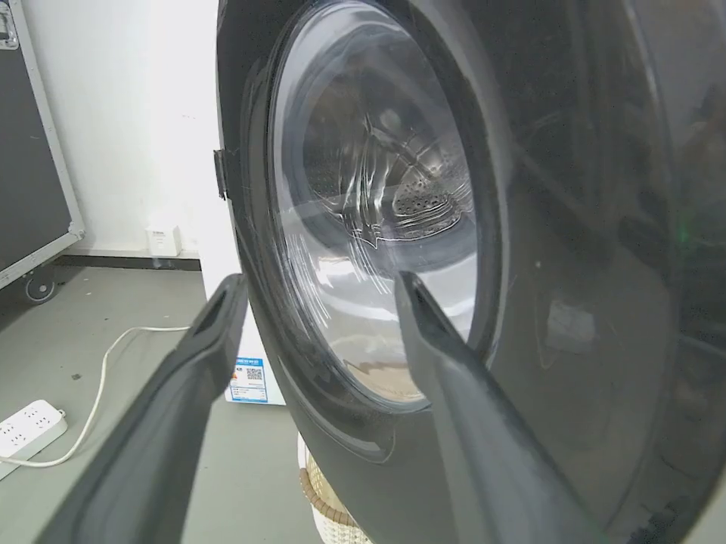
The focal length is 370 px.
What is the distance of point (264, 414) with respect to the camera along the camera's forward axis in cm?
70.3

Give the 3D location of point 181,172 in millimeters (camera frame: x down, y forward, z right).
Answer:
(-293, 1035, -534)

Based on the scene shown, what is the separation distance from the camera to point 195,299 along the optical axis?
1048 mm

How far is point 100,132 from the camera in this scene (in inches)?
38.06

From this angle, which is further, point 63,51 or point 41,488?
point 63,51

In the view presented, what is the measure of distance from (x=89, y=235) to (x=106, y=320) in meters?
0.37

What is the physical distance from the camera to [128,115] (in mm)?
947

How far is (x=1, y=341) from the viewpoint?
33.60 inches

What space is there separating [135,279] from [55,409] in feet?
1.86

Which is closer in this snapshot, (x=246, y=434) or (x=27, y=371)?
(x=246, y=434)

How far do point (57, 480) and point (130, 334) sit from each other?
0.40 meters

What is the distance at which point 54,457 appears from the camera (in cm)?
59.8

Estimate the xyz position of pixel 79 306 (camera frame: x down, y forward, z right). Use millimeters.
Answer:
(102, 998, -828)

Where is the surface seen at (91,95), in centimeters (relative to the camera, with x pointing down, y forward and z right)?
(-48.5, 91.8, -74.4)

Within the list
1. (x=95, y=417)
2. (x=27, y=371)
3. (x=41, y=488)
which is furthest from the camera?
(x=27, y=371)

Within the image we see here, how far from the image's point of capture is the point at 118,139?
0.98 m

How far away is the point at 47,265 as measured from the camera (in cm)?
99.9

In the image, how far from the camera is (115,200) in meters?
1.07

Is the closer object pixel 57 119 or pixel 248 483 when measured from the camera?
pixel 248 483

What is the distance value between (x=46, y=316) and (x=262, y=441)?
0.80m

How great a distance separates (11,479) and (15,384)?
266mm

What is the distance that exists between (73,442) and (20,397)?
21.0 cm

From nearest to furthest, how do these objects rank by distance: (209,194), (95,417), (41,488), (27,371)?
1. (209,194)
2. (41,488)
3. (95,417)
4. (27,371)
